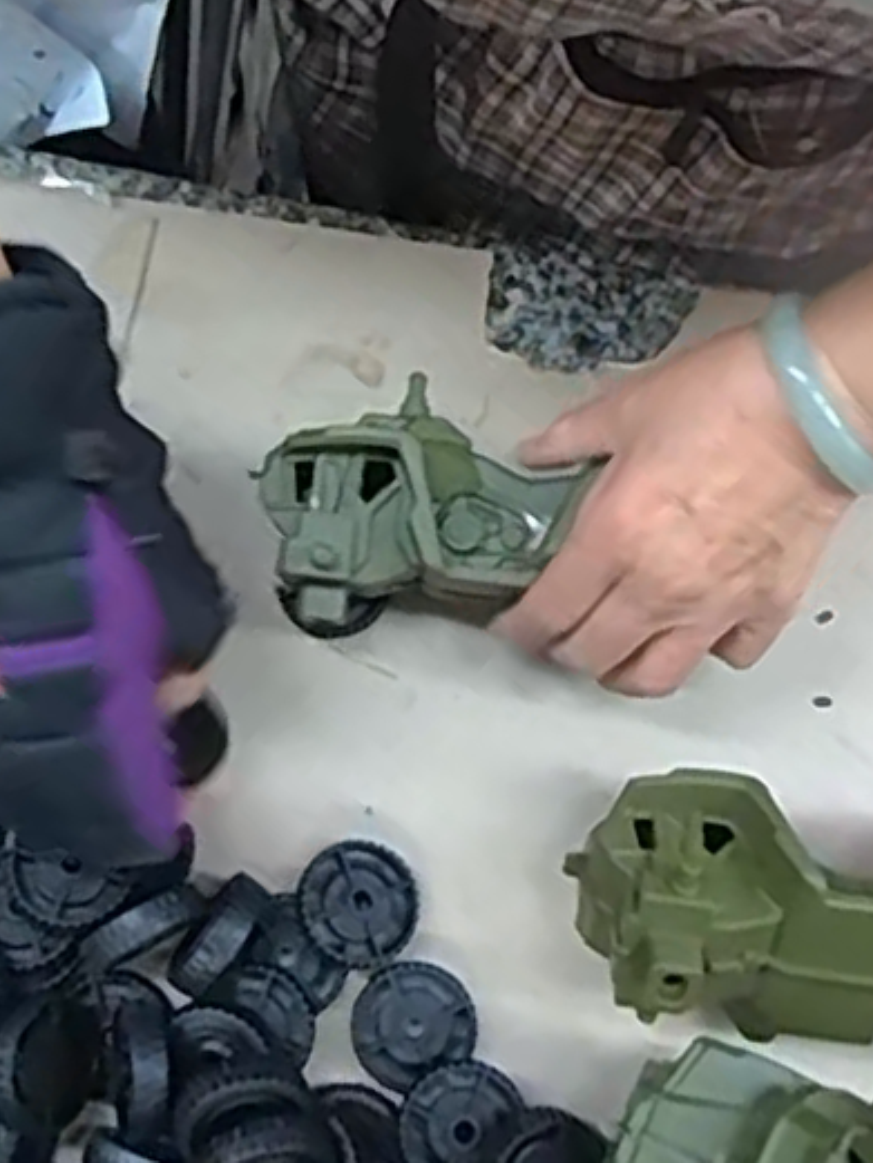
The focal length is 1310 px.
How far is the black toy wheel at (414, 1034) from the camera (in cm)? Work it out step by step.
Edge pixels: (404, 960), (404, 1092)
Real size ≈ 4.8 cm
Apparent size = 1092 − 960 = 132 px
Distance = focal length × real size ÷ apparent size = 1310 × 4.8 ÷ 132 = 47.6 cm
